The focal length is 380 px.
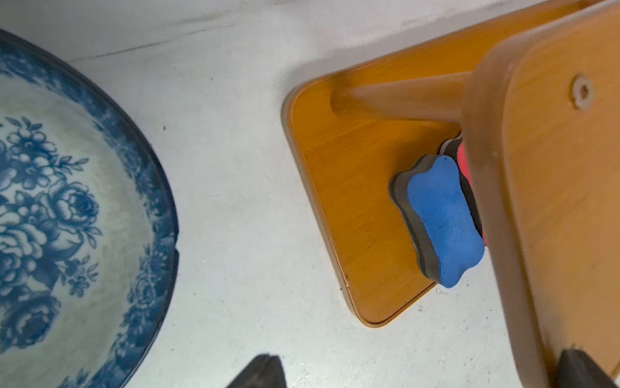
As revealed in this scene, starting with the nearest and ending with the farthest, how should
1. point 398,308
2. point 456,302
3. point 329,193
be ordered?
point 329,193
point 398,308
point 456,302

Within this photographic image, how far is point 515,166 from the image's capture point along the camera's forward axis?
72mm

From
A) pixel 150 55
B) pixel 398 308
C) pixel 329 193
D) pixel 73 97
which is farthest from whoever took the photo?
pixel 398 308

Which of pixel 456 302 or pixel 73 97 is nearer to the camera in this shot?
pixel 73 97

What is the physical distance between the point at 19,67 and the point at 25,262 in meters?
0.07

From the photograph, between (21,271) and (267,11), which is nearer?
(21,271)

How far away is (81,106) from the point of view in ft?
0.43

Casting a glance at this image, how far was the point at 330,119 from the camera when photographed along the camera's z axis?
7.85 inches

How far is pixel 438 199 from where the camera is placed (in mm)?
205

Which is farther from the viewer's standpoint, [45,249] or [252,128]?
[252,128]

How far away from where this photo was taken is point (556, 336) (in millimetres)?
85

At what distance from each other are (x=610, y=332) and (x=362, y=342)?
0.16m

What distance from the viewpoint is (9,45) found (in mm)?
116

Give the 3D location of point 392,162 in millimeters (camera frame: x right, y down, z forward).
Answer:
(48, -17, 216)

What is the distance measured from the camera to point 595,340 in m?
0.09

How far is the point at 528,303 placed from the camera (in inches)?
3.17

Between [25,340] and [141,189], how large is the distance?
0.07 metres

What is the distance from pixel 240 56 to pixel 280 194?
65mm

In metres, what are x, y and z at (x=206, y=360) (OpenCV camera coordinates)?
(-0.044, 0.071, 0.205)

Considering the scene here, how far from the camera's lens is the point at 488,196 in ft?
0.25

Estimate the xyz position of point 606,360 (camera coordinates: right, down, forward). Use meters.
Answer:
(0.082, 0.044, 0.095)

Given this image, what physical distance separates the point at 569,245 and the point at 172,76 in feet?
0.54

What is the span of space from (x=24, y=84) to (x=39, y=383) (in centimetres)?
8.7
